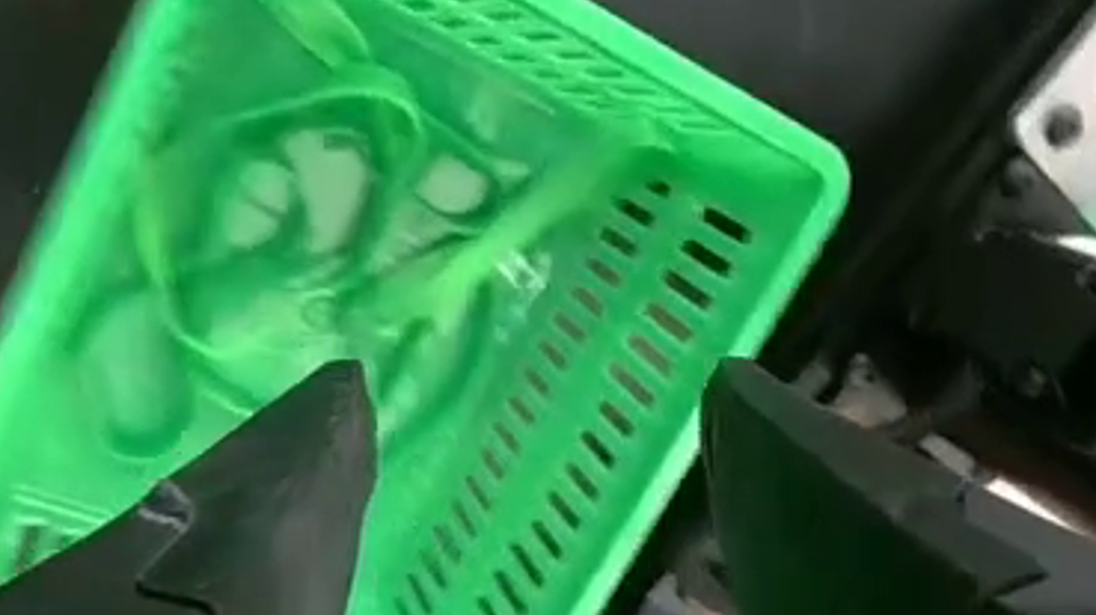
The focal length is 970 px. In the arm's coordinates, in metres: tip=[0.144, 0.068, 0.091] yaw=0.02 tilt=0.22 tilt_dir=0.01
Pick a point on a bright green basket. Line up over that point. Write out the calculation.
Bright green basket: pixel (405, 254)
Where the gripper would land: (413, 178)
Gap right in the picture ≈ -0.001 m
Gap up in the picture ≈ -0.017 m
Picture right, in the arm's axes = (cos(yaw), sin(yaw)) = (cos(0.02), sin(0.02)) = (1.000, 0.020)
Picture up, in the arm's axes = (-sin(yaw), cos(yaw)) = (-0.020, 1.000)
Move = gap right · picture right + gap up · picture up = -0.001 · (1.000, 0.020) + (-0.017) · (-0.020, 1.000) = (-0.001, -0.017) m
New position = tip + move = (0.144, 0.068) + (-0.001, -0.017) = (0.143, 0.051) m
Length of the move = √((-0.001)² + (-0.017)²) = 0.017 m
Lined up to begin with (within 0.02 m)? 0.017 < 0.02, so yes
